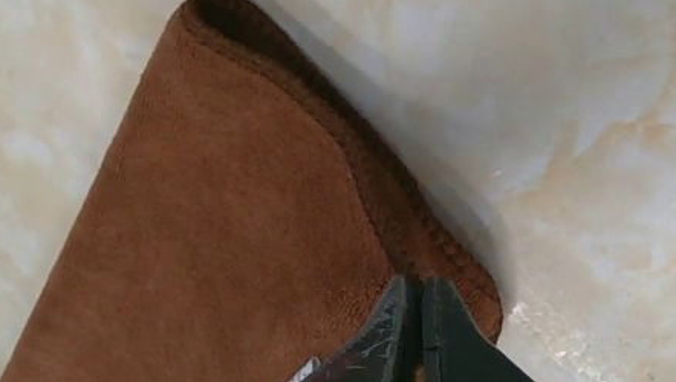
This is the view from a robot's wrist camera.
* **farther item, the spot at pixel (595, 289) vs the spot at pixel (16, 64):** spot at pixel (16, 64)
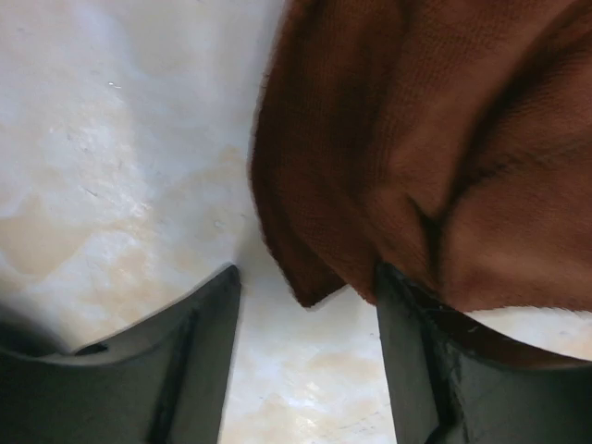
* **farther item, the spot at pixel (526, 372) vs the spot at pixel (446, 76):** spot at pixel (446, 76)
